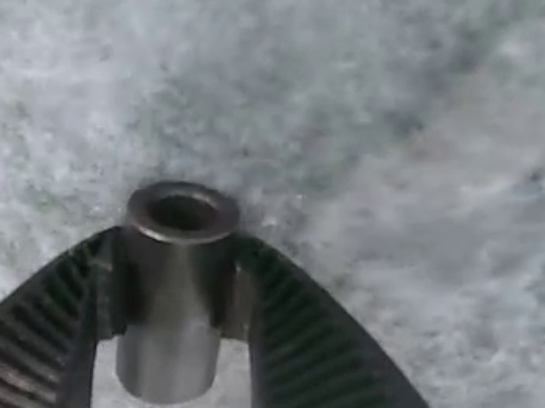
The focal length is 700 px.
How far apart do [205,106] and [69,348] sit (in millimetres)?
43

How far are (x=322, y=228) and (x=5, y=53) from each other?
2.39 inches

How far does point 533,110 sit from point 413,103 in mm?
19

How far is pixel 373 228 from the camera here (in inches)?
4.90

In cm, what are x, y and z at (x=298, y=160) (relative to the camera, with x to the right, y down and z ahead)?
(0.4, -0.7, 11.8)

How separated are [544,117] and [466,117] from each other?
1.2 centimetres

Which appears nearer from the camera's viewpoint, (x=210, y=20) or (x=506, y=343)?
(x=210, y=20)

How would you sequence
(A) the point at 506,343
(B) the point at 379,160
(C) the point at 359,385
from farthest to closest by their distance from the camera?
(A) the point at 506,343, (B) the point at 379,160, (C) the point at 359,385

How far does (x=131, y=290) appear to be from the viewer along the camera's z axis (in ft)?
0.376

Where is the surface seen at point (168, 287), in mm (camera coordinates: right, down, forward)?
(-16, 13, 111)

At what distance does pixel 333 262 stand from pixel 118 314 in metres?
0.039

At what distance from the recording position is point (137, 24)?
105 mm

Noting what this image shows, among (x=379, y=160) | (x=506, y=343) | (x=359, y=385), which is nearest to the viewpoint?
(x=359, y=385)

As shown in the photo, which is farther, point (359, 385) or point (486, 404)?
point (486, 404)

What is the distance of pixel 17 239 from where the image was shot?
0.123 metres

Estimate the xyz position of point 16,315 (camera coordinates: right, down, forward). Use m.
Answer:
(-0.037, 0.016, 0.099)

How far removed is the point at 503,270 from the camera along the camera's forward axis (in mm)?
130

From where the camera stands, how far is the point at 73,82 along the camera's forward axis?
11.0 centimetres

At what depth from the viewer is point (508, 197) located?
4.82 inches

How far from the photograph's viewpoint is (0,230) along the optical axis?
122mm

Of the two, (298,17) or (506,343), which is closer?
(298,17)

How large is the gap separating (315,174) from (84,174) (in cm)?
3.9

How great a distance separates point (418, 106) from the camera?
0.372 ft
